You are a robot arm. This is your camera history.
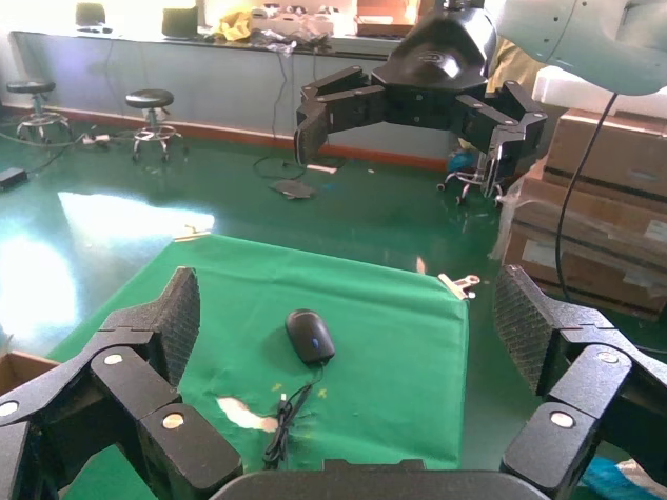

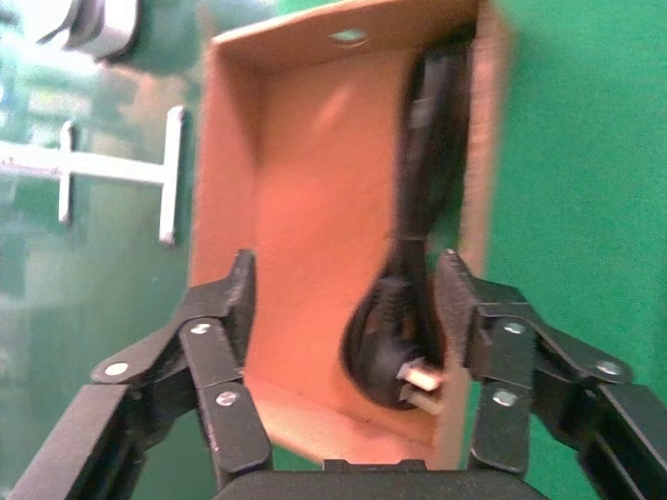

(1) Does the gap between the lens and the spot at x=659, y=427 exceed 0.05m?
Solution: Yes
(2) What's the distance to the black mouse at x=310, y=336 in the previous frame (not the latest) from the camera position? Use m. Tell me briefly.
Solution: Close to 0.68m.
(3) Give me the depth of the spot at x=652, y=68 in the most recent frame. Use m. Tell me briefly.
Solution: 0.20m.
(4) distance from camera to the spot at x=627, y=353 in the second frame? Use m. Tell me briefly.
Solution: It's about 0.21m away.
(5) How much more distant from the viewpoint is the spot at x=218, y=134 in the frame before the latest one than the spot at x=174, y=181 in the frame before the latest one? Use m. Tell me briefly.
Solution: Something like 0.66m.
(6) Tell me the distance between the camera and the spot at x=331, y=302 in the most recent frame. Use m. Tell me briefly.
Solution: Approximately 0.30m.
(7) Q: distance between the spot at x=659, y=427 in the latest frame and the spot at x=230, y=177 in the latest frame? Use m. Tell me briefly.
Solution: Around 0.26m.
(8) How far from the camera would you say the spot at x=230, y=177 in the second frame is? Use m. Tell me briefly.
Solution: Maybe 0.30m.
